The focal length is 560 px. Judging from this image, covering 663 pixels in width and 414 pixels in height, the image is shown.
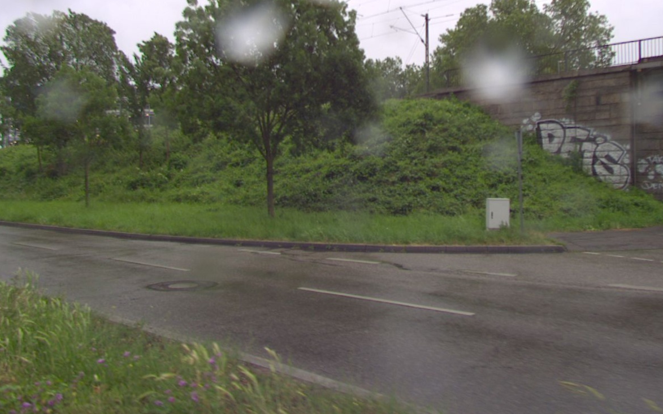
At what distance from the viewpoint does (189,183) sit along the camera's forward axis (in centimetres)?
3189

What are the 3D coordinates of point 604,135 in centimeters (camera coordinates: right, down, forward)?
(1217, -310, 2449)

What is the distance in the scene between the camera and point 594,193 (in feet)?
69.1

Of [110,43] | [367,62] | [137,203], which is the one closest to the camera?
[367,62]

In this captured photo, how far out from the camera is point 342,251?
14.5m

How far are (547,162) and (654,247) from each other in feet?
35.9

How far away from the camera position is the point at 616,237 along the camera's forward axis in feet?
51.8

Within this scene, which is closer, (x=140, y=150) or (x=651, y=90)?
(x=651, y=90)

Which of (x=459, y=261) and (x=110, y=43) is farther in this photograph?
(x=110, y=43)

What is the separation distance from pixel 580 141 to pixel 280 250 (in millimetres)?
16878

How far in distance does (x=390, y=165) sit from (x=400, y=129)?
342 cm

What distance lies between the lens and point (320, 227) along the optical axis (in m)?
16.0

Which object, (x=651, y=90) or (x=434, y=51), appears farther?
(x=434, y=51)

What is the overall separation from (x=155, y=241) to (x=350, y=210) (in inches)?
280

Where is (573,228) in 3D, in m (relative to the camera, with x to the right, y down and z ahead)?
(7.49, 0.65, 17.17)

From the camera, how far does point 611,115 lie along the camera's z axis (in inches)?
955

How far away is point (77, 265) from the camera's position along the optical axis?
11536 mm

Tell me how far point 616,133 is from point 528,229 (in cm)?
1080

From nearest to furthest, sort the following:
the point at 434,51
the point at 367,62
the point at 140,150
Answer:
the point at 367,62 < the point at 140,150 < the point at 434,51

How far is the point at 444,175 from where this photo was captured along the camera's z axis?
2262cm

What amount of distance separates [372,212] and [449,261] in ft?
28.2

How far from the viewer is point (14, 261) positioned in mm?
12256

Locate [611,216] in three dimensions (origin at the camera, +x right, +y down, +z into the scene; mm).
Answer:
(9518, 301, 18826)
